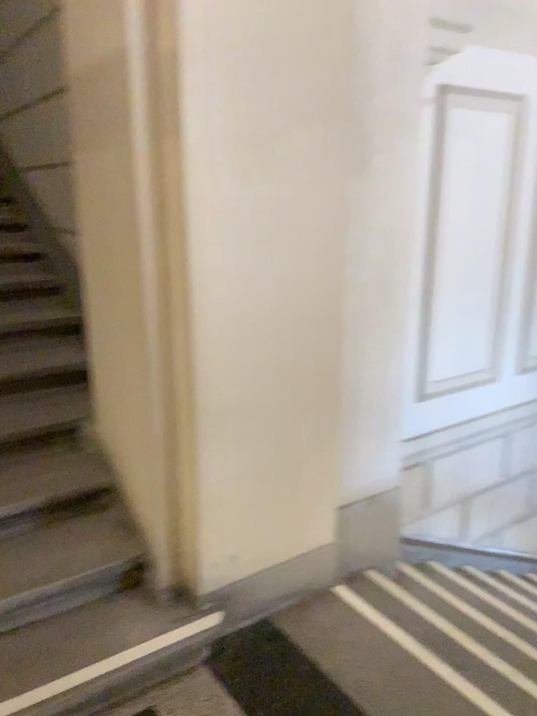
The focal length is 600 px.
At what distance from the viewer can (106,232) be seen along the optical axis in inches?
72.4

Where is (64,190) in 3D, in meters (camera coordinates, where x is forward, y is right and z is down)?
(3.06, -1.05, -0.85)

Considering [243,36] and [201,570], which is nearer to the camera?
[243,36]

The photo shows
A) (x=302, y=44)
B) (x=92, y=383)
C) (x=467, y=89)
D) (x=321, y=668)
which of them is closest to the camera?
(x=302, y=44)

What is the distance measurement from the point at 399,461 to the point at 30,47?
2.87 metres

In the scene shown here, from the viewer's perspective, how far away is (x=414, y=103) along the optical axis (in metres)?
2.22

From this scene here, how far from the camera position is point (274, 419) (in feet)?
6.41

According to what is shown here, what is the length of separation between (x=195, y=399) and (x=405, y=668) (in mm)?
1054

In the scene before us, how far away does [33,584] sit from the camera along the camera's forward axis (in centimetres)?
183

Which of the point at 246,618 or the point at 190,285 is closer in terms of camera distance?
the point at 190,285

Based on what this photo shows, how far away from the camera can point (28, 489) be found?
212 cm

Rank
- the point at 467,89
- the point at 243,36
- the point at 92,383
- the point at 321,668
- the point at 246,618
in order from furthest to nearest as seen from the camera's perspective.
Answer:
the point at 467,89 → the point at 92,383 → the point at 246,618 → the point at 321,668 → the point at 243,36

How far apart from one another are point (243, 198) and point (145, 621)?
1.33m

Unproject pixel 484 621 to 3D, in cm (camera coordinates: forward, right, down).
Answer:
(248, 89, 110)

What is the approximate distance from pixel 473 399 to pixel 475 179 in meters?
1.18

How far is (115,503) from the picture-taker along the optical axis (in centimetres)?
223

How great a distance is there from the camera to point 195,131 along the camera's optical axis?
5.21 feet

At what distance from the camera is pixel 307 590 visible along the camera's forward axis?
2.22 meters

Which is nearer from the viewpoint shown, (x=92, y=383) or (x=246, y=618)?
(x=246, y=618)

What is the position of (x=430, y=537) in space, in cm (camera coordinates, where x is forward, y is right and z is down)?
(338, 91, 102)

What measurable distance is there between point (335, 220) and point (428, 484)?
1.82 meters

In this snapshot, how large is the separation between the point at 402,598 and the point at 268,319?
4.46ft

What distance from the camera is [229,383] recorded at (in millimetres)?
1822
